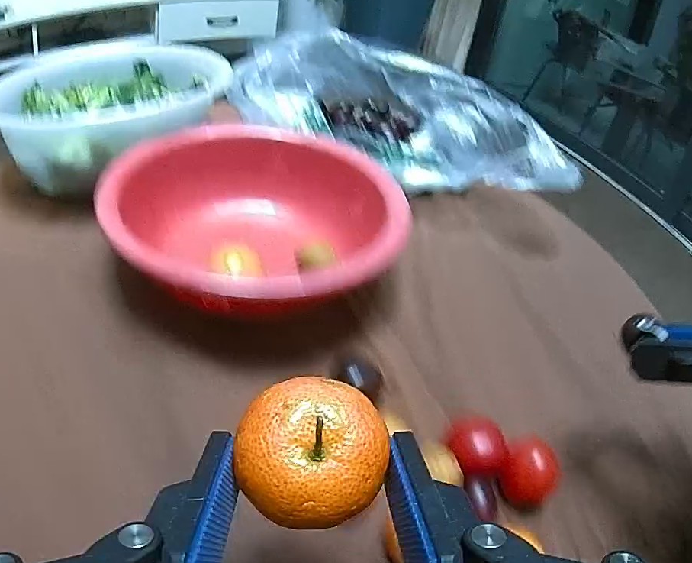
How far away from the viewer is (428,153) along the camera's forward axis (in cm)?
38.4

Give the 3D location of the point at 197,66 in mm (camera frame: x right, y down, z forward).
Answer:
(-146, -222, 429)

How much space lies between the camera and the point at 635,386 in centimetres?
29.8

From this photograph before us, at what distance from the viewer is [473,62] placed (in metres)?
2.53

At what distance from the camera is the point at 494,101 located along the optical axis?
16.46 inches

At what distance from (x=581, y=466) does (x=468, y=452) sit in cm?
9.0

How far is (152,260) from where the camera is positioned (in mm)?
217

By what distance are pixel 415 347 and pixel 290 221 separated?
0.14 metres

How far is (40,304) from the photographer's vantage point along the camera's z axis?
252mm

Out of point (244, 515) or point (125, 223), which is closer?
point (244, 515)

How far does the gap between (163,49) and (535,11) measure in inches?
108.81

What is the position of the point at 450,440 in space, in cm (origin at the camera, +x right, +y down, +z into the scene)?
(5.2, 7.6, 21.6)

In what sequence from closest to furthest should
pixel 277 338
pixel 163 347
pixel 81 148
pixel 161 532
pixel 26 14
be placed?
pixel 161 532 < pixel 163 347 < pixel 277 338 < pixel 81 148 < pixel 26 14

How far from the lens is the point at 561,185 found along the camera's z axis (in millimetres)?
368

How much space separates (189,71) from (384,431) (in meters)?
0.45

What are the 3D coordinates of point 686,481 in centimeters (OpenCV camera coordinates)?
(23.7, 12.7, 23.8)

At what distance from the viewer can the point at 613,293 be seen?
388 millimetres

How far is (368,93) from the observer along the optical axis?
0.49 m

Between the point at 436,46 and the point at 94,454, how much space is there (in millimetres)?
2636

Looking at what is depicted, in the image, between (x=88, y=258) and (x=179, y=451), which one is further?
(x=88, y=258)

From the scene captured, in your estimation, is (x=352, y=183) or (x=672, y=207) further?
(x=672, y=207)

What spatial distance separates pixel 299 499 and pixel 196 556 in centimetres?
3.0

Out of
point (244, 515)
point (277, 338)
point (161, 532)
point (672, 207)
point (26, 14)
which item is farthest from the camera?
point (672, 207)
